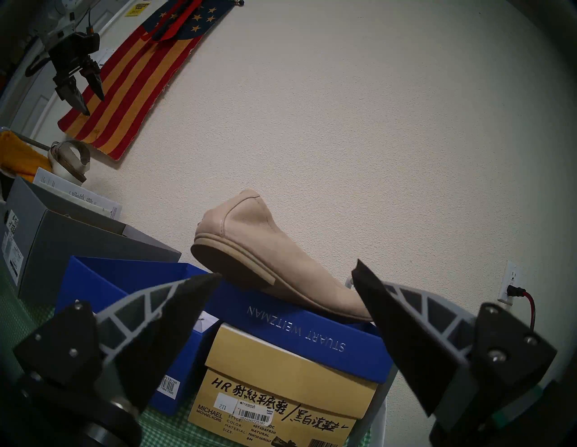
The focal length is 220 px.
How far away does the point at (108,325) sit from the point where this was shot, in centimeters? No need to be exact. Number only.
6

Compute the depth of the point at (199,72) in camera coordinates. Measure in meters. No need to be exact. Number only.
0.62

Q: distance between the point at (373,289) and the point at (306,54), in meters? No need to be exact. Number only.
0.74

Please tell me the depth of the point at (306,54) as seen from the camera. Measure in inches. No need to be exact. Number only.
24

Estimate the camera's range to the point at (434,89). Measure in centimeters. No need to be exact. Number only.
58

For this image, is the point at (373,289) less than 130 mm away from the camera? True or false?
True.

